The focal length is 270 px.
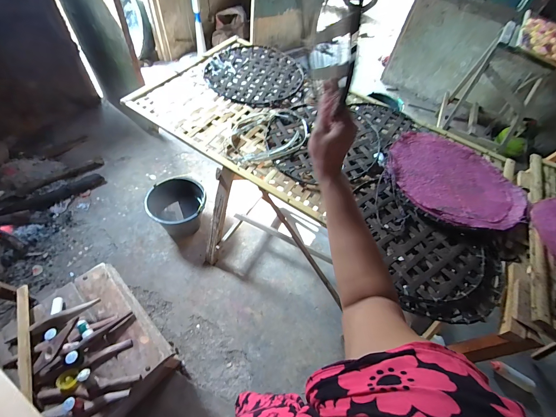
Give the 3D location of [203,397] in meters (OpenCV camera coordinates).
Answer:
(-0.338, 0.850, 1.214)

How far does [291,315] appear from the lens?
1472mm

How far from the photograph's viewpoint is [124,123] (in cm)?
220.2

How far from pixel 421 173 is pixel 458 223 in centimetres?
18.6

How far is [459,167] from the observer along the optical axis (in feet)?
2.724

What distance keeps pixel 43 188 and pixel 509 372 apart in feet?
9.559

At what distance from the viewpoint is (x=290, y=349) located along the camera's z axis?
4.529ft

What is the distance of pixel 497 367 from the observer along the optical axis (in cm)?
138.6

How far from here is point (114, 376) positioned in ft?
3.161

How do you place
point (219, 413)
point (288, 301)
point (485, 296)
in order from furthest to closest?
point (288, 301)
point (219, 413)
point (485, 296)

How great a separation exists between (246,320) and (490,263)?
1.115 m

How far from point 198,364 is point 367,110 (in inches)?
54.07

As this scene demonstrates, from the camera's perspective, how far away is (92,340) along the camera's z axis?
1011 millimetres

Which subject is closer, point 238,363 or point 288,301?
point 238,363

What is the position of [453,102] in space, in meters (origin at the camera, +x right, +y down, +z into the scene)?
(1.530, -0.927, 2.351)

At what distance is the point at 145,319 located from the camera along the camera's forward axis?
1.099 meters

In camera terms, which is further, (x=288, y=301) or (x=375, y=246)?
(x=288, y=301)

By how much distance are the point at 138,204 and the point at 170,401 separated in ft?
3.745

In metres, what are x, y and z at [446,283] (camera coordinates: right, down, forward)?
(0.391, 0.174, 0.626)

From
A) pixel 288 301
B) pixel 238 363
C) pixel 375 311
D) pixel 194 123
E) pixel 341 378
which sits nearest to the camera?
pixel 341 378

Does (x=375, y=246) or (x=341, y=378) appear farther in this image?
(x=375, y=246)

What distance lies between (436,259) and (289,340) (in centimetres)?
98.9

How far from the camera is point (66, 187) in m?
1.808
